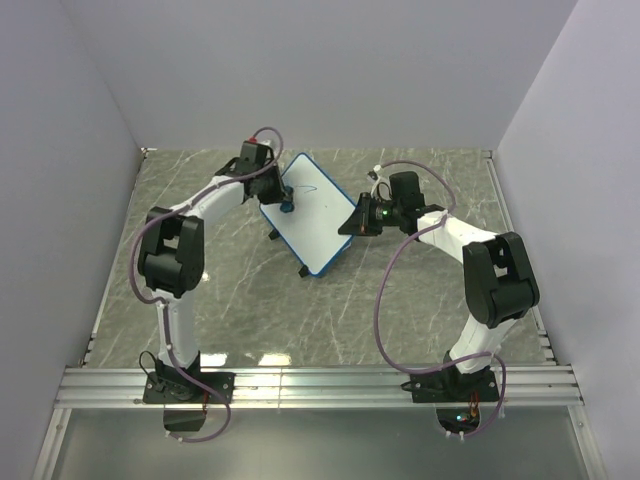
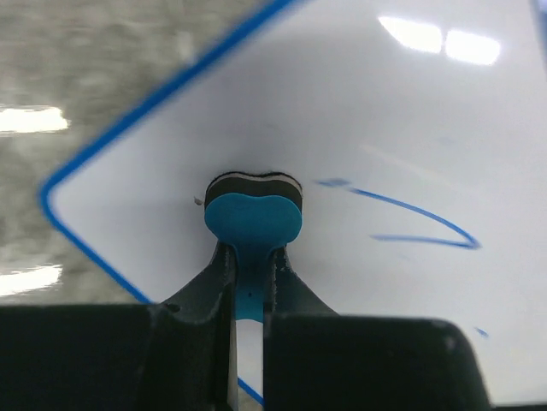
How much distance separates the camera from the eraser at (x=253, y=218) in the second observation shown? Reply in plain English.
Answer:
119 millimeters, roughly.
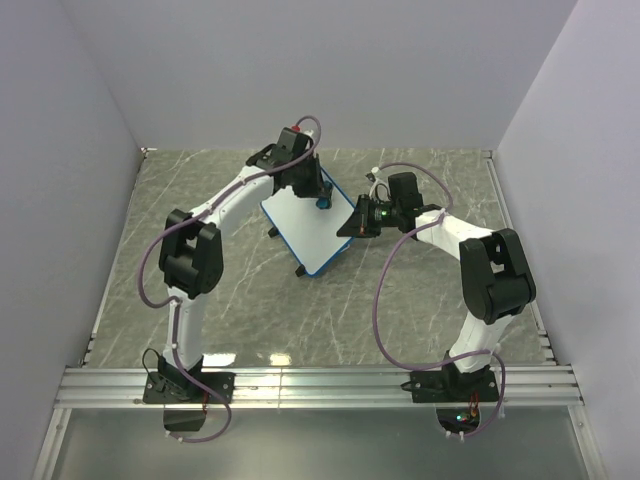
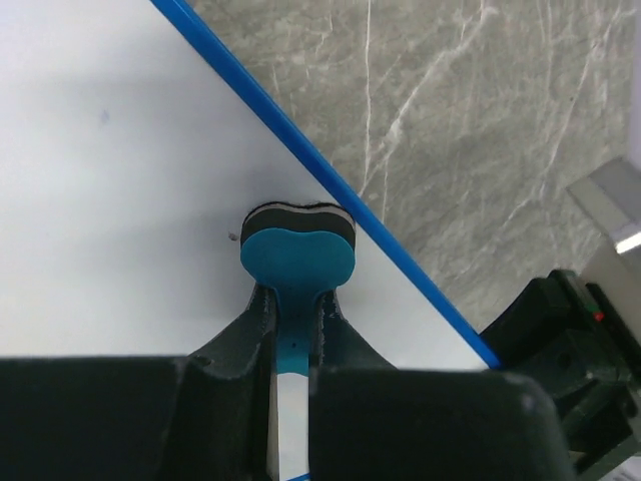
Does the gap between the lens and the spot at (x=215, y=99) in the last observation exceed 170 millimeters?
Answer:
No.
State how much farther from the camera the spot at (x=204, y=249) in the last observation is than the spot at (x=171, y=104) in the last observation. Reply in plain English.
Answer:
by 27 millimeters
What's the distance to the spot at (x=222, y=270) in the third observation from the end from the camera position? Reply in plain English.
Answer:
Its depth is about 107 millimeters.
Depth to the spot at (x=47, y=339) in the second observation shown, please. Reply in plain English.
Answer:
Somewhere near 33 millimeters.
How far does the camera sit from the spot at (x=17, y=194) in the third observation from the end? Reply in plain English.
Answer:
Its depth is about 168 millimeters.
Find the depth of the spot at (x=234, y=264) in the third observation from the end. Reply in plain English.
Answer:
117 millimeters from the camera.
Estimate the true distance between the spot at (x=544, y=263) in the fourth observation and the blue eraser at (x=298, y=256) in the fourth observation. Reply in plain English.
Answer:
Roughly 436 millimeters.
